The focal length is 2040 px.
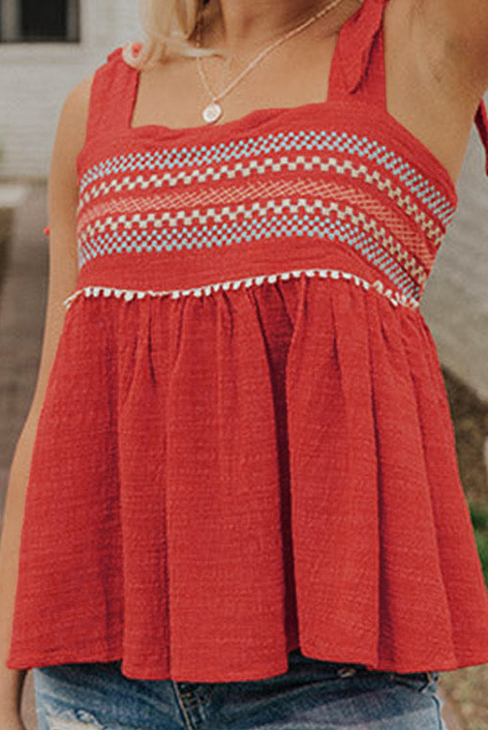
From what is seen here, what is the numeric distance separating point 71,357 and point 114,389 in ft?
0.16

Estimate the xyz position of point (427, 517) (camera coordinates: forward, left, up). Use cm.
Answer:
(172, -15, -13)

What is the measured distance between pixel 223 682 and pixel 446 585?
0.69 feet

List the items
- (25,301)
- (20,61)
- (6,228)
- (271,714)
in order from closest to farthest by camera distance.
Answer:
(271,714) < (25,301) < (6,228) < (20,61)

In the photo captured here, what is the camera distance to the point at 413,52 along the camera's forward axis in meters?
1.80

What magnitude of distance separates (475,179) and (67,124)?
693cm

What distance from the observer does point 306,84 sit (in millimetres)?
1827

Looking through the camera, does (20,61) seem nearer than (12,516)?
No

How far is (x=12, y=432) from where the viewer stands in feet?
25.7

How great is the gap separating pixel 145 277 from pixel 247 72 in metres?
0.22

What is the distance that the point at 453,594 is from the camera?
69.4 inches

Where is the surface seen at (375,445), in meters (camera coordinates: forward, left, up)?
(1.71, -0.11, -0.07)

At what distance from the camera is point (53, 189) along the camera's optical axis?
2.04m

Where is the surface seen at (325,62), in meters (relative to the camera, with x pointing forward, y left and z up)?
(1.83, -0.07, 0.27)

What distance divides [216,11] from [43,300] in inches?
373

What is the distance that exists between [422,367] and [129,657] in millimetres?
357

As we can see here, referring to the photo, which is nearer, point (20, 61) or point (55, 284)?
point (55, 284)

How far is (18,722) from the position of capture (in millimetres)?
1975

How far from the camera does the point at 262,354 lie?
173 cm

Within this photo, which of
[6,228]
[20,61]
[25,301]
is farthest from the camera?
[20,61]

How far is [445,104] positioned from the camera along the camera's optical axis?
5.94 feet

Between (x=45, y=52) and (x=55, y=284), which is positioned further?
(x=45, y=52)

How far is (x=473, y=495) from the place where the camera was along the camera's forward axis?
680cm
